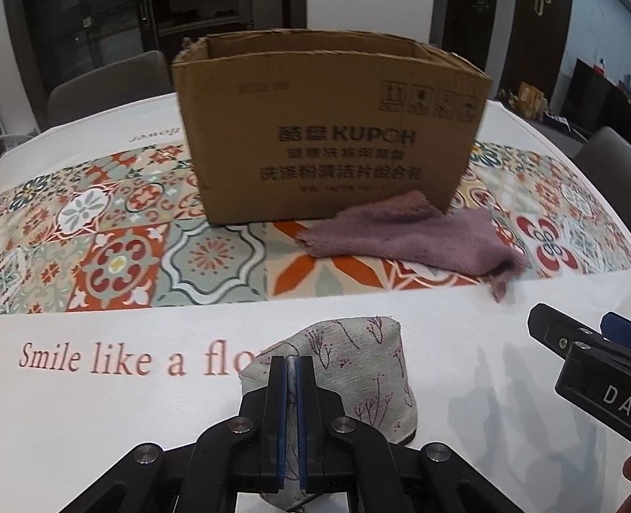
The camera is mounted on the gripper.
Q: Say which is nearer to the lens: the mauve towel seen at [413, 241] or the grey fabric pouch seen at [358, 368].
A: The grey fabric pouch
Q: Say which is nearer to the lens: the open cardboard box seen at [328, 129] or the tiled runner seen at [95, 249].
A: The open cardboard box
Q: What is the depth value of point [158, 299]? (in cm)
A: 21.5 cm
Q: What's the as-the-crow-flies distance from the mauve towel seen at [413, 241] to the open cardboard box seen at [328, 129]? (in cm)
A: 11.4 cm
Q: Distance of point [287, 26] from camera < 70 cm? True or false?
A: False
